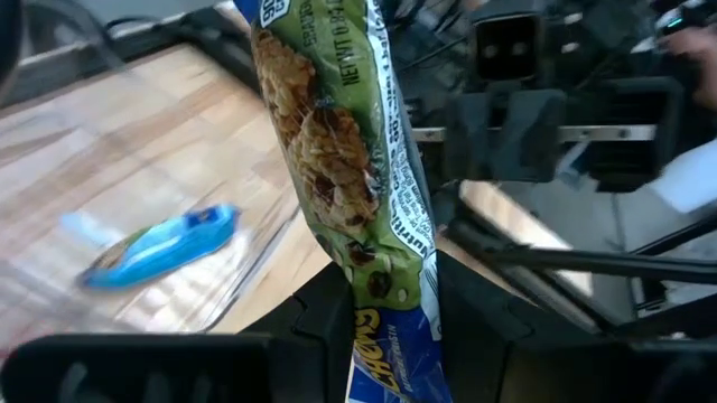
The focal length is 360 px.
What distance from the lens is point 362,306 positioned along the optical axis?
0.09m

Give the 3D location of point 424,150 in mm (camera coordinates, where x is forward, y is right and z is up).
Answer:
(286, 49, 43)

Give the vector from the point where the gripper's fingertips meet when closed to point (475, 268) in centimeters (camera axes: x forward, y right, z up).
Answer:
(38.8, 14.7, -6.8)

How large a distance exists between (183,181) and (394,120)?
1.101 ft

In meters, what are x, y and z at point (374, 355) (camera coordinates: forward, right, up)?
(0.091, 0.003, -0.038)

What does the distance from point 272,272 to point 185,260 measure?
0.264 ft

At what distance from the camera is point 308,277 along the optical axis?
36.8 centimetres

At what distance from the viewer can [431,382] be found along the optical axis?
8.9 centimetres

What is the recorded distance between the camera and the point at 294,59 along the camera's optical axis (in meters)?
0.08

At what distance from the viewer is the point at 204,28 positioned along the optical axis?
0.48 m

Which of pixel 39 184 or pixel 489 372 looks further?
pixel 39 184

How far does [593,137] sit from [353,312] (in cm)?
21.4

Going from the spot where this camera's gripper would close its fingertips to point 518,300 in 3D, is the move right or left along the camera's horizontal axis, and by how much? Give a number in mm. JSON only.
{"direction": "right", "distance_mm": 21}

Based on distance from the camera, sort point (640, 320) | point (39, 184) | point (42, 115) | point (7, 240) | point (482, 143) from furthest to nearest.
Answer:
1. point (640, 320)
2. point (42, 115)
3. point (39, 184)
4. point (7, 240)
5. point (482, 143)

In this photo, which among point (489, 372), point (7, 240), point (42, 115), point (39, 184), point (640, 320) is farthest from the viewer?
point (640, 320)

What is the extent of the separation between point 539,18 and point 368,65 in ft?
0.68

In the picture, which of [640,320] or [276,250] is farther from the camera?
[640,320]

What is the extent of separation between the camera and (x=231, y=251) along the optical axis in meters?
0.34

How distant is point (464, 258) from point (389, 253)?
440mm

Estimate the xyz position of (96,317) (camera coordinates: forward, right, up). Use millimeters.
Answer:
(264, -195, -83)

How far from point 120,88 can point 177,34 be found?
12.3 centimetres

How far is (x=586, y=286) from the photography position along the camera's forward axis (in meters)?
0.58

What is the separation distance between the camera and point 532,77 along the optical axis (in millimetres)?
248

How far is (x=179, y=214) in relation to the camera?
0.34 meters

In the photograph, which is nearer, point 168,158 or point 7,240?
point 7,240

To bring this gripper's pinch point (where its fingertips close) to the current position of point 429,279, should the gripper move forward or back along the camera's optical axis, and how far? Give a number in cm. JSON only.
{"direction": "back", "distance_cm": 2.2}

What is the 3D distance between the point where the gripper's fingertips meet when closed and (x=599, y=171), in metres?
0.20
